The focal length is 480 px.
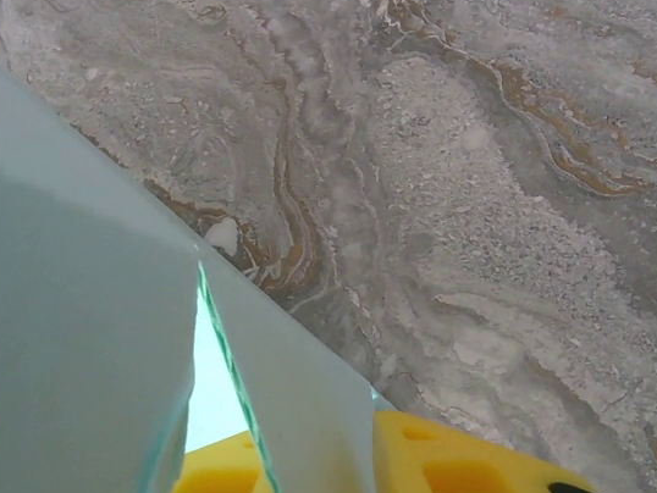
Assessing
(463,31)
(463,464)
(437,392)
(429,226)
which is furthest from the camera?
(463,31)

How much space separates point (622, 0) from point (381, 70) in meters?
0.111

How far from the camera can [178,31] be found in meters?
0.312

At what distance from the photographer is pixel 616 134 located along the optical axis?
7.47 inches

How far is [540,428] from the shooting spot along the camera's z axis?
0.160m

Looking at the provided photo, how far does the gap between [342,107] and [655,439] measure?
0.189 meters

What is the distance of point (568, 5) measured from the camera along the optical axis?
220mm

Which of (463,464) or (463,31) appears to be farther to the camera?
(463,31)

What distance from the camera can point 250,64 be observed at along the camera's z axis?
27.7cm

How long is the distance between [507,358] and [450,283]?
3.6 centimetres

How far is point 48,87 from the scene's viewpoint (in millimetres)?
338

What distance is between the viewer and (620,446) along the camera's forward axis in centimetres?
15.1

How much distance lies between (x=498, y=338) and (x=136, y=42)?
297 mm

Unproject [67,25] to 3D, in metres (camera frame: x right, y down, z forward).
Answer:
(-0.195, -0.166, 0.360)

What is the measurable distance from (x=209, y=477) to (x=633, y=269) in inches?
6.44

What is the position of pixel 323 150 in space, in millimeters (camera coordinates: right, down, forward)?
(-3, -47, 236)

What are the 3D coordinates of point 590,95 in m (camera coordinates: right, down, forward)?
(0.111, -0.064, 0.200)

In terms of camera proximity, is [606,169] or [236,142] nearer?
[606,169]

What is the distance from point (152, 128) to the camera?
28.5 cm

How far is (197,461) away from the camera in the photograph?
0.236ft

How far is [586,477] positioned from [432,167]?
13.1cm

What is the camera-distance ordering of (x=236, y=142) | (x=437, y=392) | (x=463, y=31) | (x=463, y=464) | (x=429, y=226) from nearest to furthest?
1. (x=463, y=464)
2. (x=437, y=392)
3. (x=429, y=226)
4. (x=463, y=31)
5. (x=236, y=142)
